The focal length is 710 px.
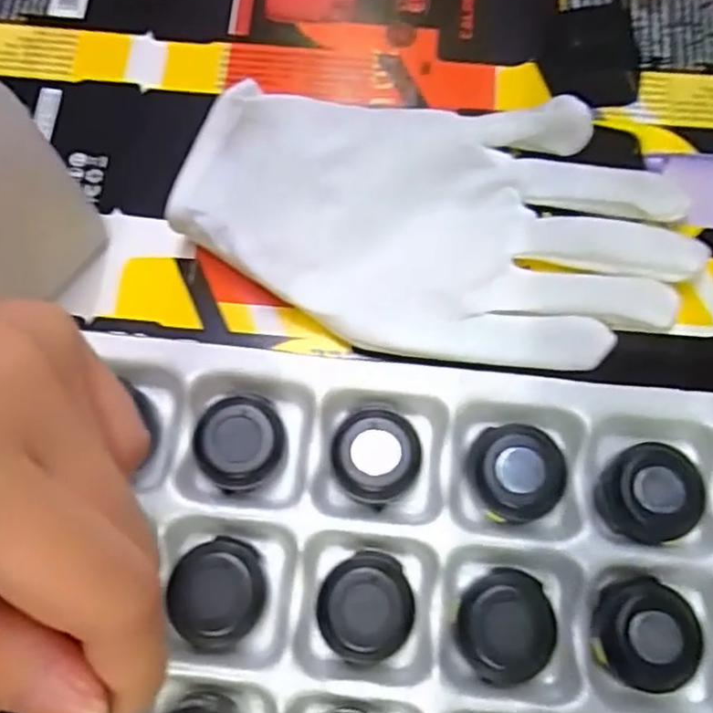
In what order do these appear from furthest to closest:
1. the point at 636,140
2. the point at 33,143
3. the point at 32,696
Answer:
the point at 636,140 → the point at 33,143 → the point at 32,696

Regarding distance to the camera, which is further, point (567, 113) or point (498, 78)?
point (498, 78)

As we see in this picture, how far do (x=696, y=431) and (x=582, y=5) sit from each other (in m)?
0.181

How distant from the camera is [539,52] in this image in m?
0.282

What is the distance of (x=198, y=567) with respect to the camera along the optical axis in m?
0.206

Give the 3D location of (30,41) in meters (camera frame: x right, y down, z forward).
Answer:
(-0.130, -0.126, 0.280)

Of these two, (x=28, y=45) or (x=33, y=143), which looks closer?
(x=33, y=143)

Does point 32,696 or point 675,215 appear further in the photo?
point 675,215

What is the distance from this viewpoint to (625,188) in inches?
9.83

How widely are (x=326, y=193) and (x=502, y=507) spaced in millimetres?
118

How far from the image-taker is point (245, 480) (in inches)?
8.41

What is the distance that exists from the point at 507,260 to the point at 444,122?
0.057m

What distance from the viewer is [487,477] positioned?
21.5cm

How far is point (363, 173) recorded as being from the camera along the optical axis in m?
0.243

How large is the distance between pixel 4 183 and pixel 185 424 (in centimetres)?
8.7

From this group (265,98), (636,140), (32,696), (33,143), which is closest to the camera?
(32,696)

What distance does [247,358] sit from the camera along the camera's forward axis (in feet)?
0.733

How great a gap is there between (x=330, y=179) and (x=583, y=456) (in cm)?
12.3

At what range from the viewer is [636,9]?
28.4 centimetres

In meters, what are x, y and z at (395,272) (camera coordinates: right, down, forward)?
(0.013, -0.029, 0.240)

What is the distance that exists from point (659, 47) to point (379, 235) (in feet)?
0.467

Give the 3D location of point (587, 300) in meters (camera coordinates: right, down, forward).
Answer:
(0.078, -0.019, 0.239)

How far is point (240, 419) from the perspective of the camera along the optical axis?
0.217m
